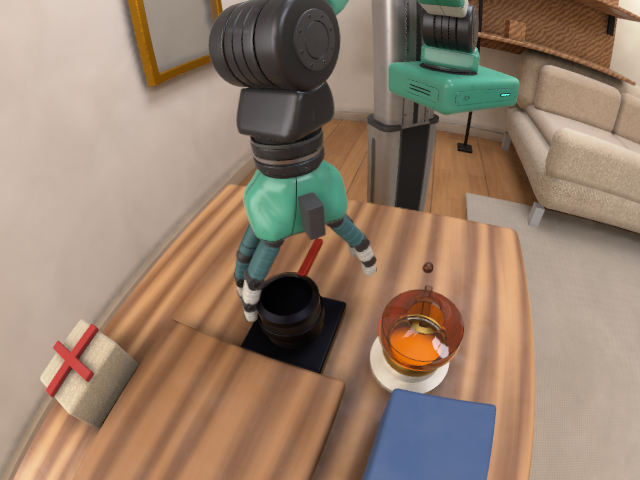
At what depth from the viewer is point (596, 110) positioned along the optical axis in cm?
137.6

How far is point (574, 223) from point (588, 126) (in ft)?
2.47

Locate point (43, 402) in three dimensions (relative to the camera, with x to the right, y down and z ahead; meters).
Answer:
(-1.204, 0.708, 0.791)

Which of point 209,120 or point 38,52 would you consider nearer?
point 38,52

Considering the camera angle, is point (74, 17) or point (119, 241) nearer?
point (74, 17)

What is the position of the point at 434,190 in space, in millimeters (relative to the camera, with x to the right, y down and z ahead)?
(733, -317, 1834)

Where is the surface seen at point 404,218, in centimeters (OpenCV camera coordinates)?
(14.4, -3.7, 50.3)

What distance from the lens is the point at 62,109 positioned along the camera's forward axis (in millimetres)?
794

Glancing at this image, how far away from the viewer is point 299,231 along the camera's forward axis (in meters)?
0.26

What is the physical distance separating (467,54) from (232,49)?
60.4 cm

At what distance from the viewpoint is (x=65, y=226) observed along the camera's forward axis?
93.0 cm

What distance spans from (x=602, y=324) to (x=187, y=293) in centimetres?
165.8

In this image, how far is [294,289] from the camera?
0.32 metres

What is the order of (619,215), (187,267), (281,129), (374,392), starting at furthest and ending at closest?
(619,215) → (187,267) → (374,392) → (281,129)

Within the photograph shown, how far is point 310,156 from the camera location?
0.23 meters

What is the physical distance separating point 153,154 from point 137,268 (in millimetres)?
585

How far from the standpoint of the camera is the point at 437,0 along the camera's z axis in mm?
401

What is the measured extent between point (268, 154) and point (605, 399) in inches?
57.97

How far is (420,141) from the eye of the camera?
0.83 meters

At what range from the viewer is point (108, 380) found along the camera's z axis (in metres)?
0.27

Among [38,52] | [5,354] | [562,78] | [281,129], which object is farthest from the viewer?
[562,78]

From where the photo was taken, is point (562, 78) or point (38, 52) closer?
point (38, 52)

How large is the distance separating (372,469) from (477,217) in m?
1.68
